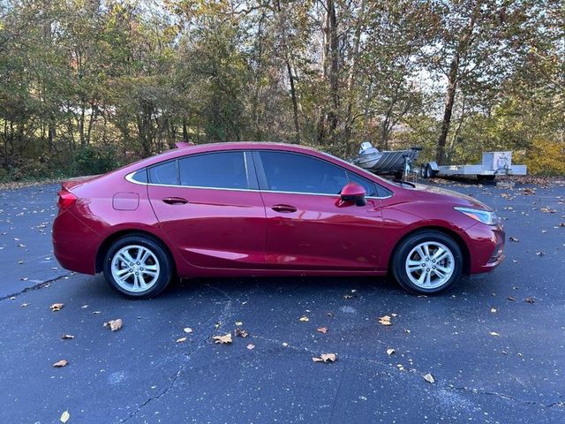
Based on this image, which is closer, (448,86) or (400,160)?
(400,160)

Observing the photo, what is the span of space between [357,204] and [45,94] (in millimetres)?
13916

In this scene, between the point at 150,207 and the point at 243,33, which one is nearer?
the point at 150,207

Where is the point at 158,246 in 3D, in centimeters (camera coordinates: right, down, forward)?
(-120, 33, 384)

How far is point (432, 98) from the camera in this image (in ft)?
50.2

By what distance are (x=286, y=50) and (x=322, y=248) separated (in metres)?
12.5

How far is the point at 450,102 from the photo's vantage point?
15.3m

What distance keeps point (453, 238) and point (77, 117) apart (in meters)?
15.4

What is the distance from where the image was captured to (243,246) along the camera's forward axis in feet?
12.6

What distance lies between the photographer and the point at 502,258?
13.4 feet

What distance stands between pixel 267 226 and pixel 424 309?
5.35ft

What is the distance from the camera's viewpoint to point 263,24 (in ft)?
47.5

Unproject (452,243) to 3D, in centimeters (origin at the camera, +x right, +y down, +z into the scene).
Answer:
(166, 31, 388)

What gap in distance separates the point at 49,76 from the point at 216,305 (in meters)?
13.2

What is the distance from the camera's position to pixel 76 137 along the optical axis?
1586cm

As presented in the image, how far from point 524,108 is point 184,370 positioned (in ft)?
56.1

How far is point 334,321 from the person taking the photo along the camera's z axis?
341 cm

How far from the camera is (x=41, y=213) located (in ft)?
27.0

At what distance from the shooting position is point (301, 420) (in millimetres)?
2266

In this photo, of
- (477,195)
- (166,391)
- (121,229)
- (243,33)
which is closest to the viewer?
(166,391)

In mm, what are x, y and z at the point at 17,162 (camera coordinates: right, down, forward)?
(-10209, -1886, 15328)

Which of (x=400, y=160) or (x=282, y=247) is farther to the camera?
(x=400, y=160)

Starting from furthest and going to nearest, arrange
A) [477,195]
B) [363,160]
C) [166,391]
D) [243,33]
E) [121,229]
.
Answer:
[243,33], [363,160], [477,195], [121,229], [166,391]
